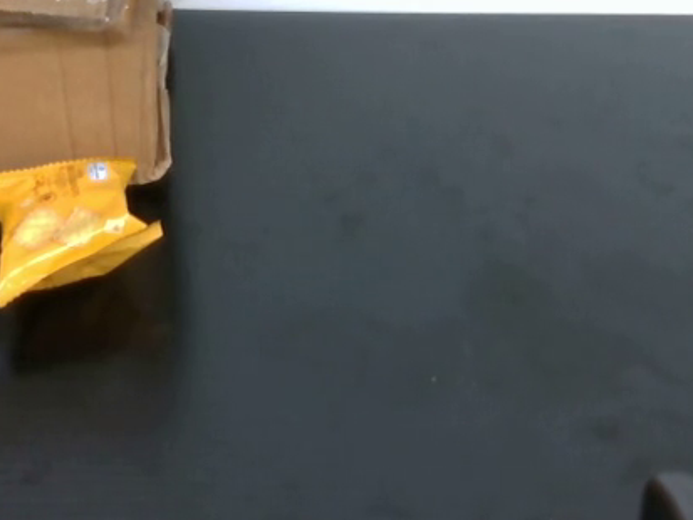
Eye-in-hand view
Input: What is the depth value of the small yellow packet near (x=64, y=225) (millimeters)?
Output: About 426 millimeters.
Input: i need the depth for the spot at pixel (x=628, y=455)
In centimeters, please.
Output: 40.3 centimeters or so.
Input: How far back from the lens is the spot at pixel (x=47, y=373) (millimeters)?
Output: The spot at pixel (x=47, y=373) sits about 396 millimeters away.
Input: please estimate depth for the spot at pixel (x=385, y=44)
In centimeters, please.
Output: Depth: 62.1 centimeters.
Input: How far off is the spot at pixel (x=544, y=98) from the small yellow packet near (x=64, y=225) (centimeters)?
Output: I get 29.9 centimeters.
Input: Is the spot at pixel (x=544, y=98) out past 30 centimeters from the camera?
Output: yes
